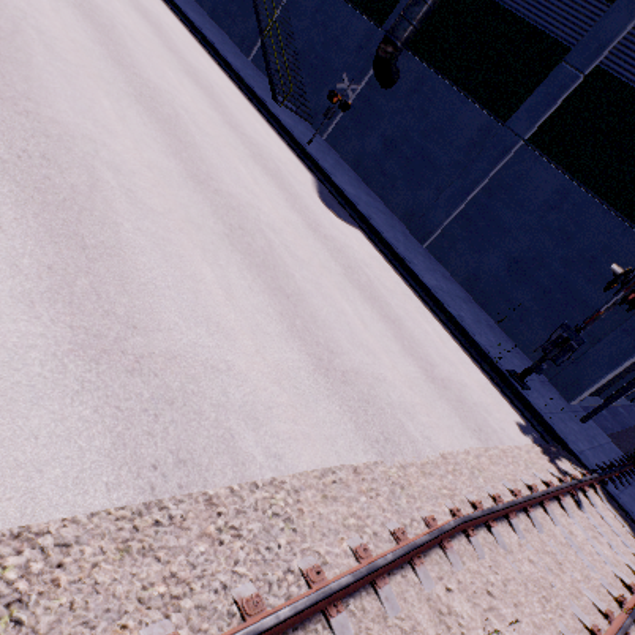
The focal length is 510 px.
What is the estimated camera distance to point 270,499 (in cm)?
479

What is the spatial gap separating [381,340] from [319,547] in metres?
6.20

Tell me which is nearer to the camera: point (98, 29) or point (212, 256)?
point (212, 256)

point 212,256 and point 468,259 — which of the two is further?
point 468,259

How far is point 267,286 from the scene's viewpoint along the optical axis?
870cm

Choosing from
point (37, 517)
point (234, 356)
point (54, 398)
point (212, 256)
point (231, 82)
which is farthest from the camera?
point (231, 82)

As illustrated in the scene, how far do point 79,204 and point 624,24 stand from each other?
732 inches

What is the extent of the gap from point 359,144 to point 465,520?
794 inches

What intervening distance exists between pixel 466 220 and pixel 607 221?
4670 millimetres

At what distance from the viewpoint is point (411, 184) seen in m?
21.8

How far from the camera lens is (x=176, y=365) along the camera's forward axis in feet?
18.0

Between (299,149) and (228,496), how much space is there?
1728 cm

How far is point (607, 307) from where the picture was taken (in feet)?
43.7

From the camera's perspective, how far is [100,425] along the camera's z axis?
4.18 metres

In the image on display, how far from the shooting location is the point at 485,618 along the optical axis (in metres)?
5.56

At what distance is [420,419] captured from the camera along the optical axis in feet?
28.8

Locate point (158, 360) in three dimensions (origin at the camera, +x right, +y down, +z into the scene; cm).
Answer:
(-173, 49, 534)

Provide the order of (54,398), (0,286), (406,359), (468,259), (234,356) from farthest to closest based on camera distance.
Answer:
1. (468,259)
2. (406,359)
3. (234,356)
4. (0,286)
5. (54,398)

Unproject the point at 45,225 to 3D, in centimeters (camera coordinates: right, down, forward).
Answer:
(-319, -106, 582)

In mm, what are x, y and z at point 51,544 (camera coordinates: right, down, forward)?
(-1755, 1498, 3094)

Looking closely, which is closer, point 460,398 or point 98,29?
point 460,398

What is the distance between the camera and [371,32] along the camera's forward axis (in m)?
24.2

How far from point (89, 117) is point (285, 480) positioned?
7488 mm
